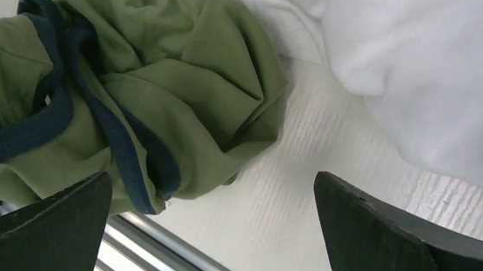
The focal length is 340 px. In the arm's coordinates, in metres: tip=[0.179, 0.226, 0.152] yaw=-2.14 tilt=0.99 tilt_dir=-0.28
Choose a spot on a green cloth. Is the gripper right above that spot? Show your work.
Green cloth: at (189, 61)
Going straight down, the gripper lands at: (282, 165)
Gap right in the picture ≈ -0.046 m
Gap up in the picture ≈ 0.072 m
Picture right, in the arm's axes = (cos(yaw), sin(yaw)) = (cos(-2.14), sin(-2.14)) = (-0.539, -0.842)
Picture up, in the arm's axes = (-sin(yaw), cos(yaw)) = (0.842, -0.539)
Move = gap right × picture right + gap up × picture up = -0.046 × (-0.539, -0.842) + 0.072 × (0.842, -0.539) = (0.085, 0.000) m
Target = tip + move = (0.179, 0.226) + (0.085, 0.000) = (0.264, 0.226) m
Length of the move = √(0.085² + 0.000²) = 0.085 m
Lined up (within 0.02 m)? 0.085 ≥ 0.02, so no
